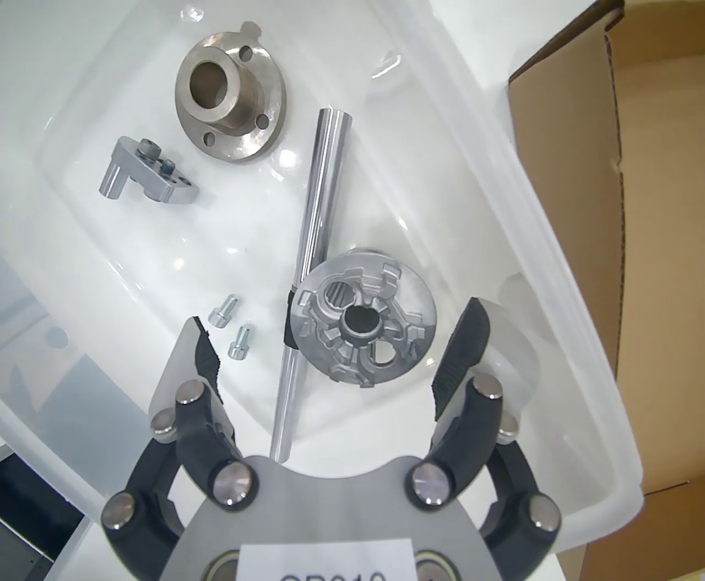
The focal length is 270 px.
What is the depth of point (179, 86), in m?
0.120
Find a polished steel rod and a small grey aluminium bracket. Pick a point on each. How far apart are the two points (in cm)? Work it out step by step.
Polished steel rod: pixel (318, 231), depth ≈ 15.3 cm
Small grey aluminium bracket: pixel (146, 174), depth ≈ 13.8 cm
Gap across the image ≈ 9.6 cm
Depth gap = 15.3 - 13.8 = 1.5 cm
Distance = √(gap across the image² + depth gap²) = √(9.6² + 1.5²) = 9.7 cm
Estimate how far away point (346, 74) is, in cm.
12.6
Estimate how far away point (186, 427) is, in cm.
7.0
